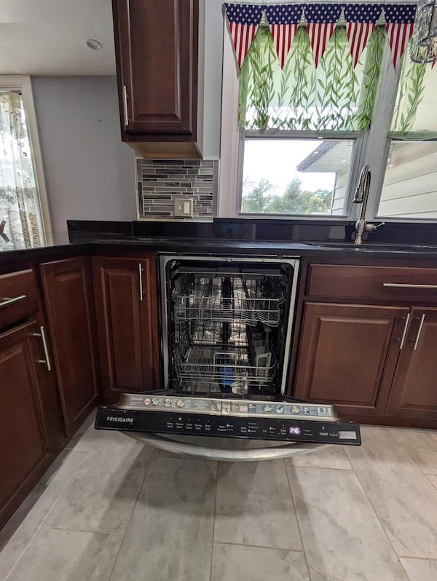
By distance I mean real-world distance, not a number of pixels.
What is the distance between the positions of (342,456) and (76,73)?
9.14 ft

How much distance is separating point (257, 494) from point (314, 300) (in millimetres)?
823

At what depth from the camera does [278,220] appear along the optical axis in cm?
158

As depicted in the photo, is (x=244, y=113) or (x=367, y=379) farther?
(x=244, y=113)

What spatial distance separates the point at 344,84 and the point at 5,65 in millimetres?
2203

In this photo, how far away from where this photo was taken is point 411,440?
1.26 metres

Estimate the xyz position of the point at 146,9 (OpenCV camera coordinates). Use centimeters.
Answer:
(-31, -120, 108)

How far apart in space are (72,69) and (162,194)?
1.06m

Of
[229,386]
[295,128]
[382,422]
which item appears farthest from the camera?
[295,128]

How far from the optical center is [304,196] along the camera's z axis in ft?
5.49

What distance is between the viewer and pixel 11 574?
73 centimetres

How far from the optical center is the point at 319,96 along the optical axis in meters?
1.45

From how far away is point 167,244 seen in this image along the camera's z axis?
108 centimetres

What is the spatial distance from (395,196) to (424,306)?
0.90m

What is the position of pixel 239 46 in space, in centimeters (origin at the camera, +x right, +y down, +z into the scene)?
(12, -138, 143)

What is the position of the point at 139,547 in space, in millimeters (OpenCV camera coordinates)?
(-254, 829, 795)

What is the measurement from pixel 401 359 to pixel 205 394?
927 mm

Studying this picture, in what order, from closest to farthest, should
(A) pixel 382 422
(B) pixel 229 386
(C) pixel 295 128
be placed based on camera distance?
(B) pixel 229 386 < (A) pixel 382 422 < (C) pixel 295 128

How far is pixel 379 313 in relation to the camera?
1.13 metres

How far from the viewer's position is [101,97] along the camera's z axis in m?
1.76

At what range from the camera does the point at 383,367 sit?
1.19 metres

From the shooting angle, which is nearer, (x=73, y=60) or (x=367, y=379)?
(x=367, y=379)

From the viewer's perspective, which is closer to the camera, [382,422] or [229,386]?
[229,386]
